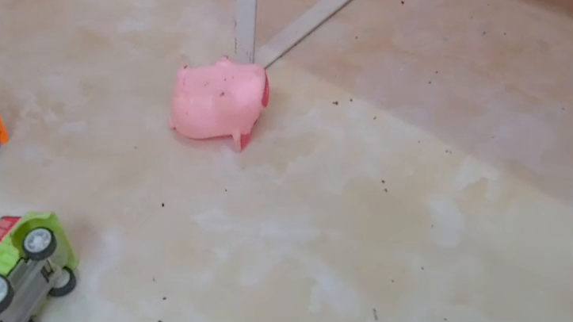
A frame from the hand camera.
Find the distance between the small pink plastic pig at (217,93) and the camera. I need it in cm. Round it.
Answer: It's about 22 centimetres away.
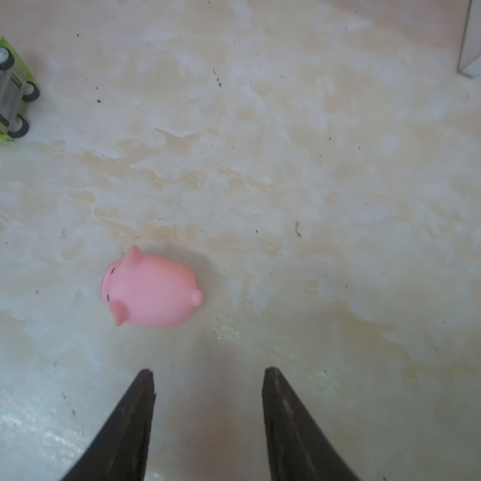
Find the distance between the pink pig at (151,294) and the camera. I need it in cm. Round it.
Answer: It's about 12 centimetres away.
